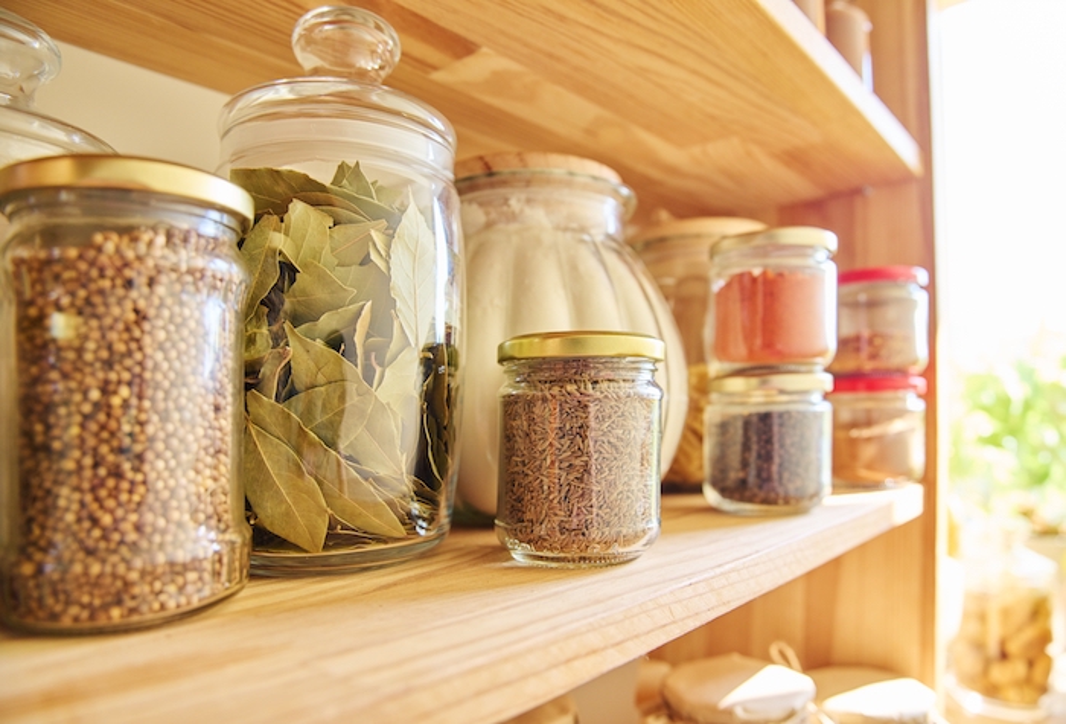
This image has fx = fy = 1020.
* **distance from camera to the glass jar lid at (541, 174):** 51.4 centimetres
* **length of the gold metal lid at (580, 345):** 6.6 centimetres
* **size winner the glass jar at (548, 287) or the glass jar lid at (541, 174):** the glass jar
